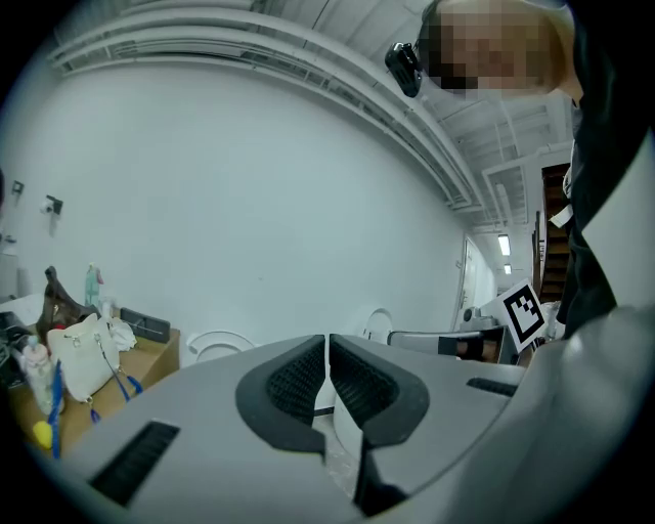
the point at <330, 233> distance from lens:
103.2 centimetres
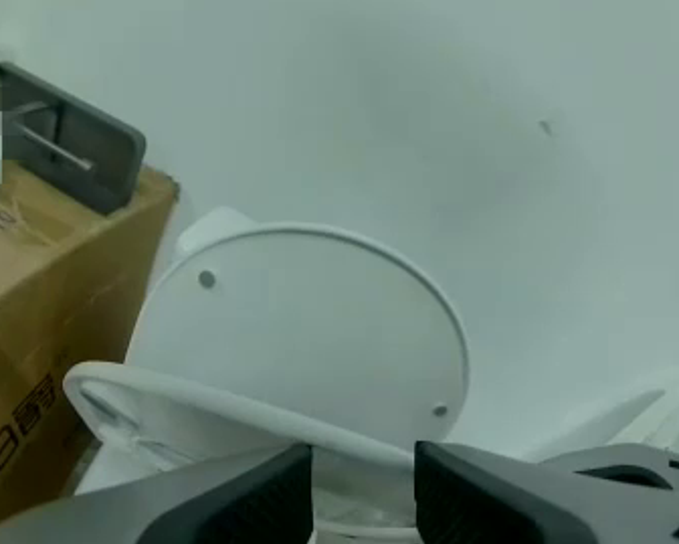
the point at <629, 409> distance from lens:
58.0 centimetres
